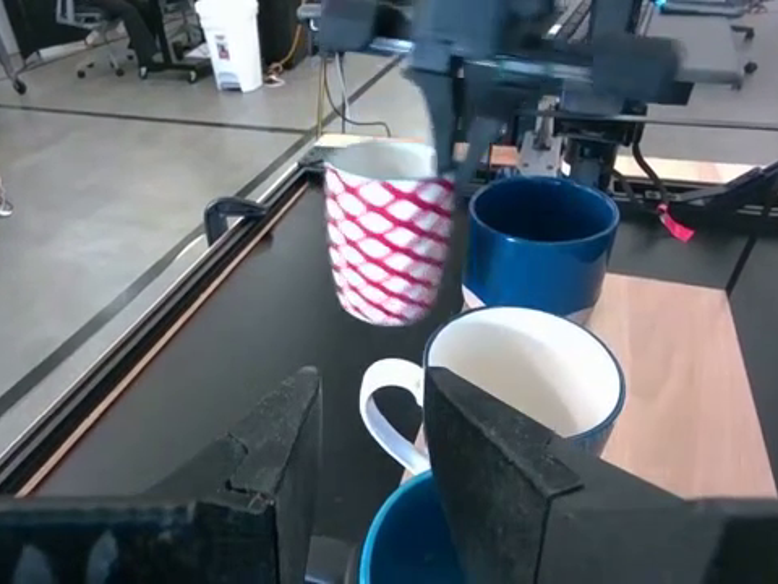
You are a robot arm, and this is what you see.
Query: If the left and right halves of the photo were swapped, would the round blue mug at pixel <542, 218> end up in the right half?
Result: no
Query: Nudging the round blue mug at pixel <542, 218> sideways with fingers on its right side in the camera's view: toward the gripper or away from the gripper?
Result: toward the gripper
